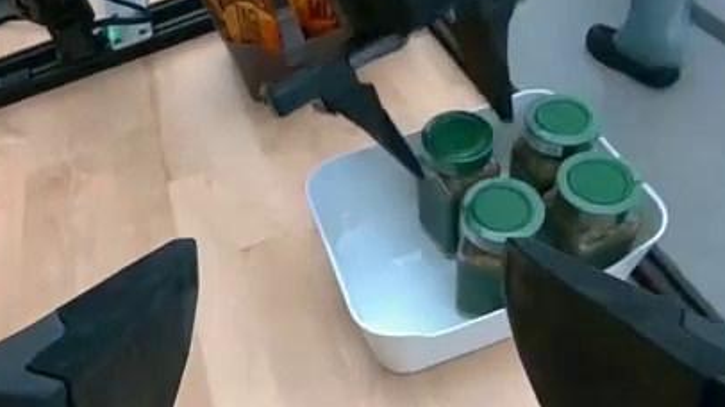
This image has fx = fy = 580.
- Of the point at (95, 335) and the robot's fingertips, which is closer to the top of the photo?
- The robot's fingertips are closer to the top edge than the point at (95, 335).
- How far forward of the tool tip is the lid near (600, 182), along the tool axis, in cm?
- Still 20.0 centimeters.
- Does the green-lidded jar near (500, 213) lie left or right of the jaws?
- Right, I think.
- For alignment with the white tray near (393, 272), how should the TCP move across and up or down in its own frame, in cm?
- In the gripper frame, pointing the fingers straight at the white tray near (393, 272) calls for a shift of 6.3 centimeters to the right and 17.3 centimeters down.
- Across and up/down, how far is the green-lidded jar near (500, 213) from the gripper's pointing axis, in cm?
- Move 10.4 centimeters to the right and 8.4 centimeters down.
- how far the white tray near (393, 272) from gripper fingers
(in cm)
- About 33.4 centimeters.
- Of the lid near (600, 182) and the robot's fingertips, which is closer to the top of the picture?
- The lid near (600, 182) is nearer the top of the picture than the robot's fingertips.
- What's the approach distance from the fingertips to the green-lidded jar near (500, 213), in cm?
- Something like 19.5 centimeters.
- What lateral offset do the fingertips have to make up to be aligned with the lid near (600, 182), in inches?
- Best guess: 6.3 inches to the right.
